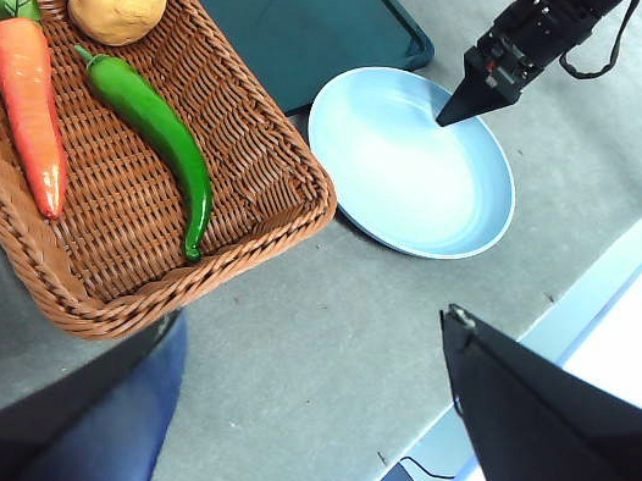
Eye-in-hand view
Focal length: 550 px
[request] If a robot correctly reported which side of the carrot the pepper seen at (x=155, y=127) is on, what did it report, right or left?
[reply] right
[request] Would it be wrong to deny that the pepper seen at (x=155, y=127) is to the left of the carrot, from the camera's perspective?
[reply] no
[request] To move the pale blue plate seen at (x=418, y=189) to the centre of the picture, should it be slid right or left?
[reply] left
